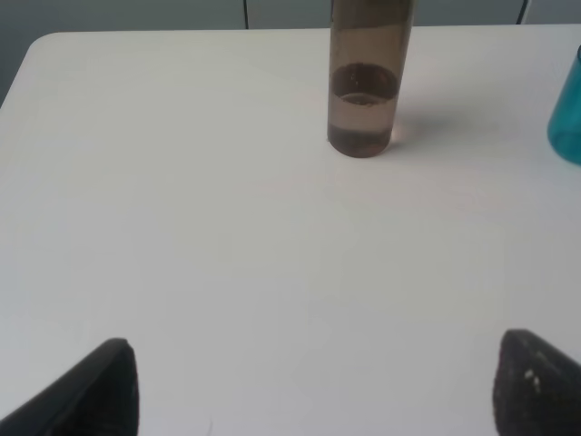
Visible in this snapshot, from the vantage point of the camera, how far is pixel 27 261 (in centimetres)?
43.0

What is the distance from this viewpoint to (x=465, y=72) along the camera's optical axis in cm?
59.7

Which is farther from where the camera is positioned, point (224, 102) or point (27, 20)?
point (27, 20)

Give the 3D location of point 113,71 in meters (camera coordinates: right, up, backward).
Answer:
(-0.187, 0.152, -0.588)

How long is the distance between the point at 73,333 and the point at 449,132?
1.232ft

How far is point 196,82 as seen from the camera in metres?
0.580

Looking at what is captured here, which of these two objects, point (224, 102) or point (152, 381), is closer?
point (152, 381)

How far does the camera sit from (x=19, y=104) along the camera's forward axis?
551 mm

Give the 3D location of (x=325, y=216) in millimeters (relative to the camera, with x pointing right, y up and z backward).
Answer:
(30, -1, -461)

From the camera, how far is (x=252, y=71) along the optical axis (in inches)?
23.45

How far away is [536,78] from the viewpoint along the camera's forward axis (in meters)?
0.593

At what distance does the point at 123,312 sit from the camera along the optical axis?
1.317 feet

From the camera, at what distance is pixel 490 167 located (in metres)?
0.503

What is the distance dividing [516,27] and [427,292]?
40.3 cm

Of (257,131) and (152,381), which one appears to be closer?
(152,381)

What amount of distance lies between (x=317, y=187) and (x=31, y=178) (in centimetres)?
25.0

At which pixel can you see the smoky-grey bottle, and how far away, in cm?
(364, 90), 45.7 cm

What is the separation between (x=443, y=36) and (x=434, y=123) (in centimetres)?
15.7
